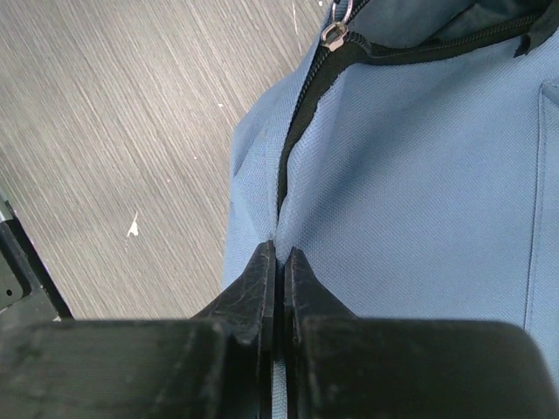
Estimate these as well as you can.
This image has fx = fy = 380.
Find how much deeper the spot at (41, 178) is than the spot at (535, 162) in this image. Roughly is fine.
13 centimeters.
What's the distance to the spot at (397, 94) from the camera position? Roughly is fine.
20 centimeters.
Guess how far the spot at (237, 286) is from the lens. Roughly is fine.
10 centimeters.
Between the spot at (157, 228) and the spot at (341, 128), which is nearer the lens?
The spot at (341, 128).
